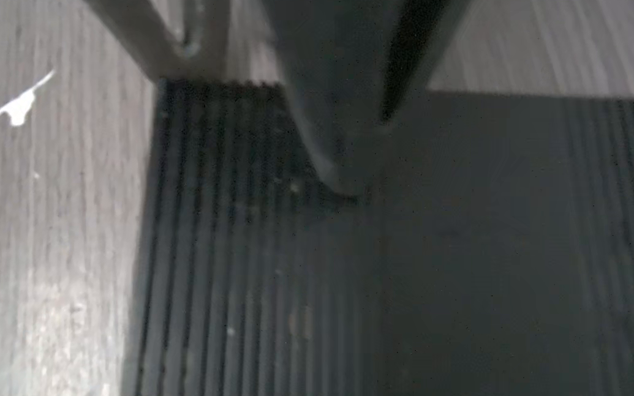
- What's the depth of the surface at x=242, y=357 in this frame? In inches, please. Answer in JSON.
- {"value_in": 3.0}
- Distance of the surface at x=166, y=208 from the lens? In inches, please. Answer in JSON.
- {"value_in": 3.2}
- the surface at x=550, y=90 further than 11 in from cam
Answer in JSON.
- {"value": false}
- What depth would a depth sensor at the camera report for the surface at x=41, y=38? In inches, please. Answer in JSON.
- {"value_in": 4.7}
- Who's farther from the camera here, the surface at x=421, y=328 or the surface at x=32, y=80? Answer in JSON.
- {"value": "surface at x=32, y=80"}
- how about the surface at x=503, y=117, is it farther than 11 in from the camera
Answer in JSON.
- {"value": false}
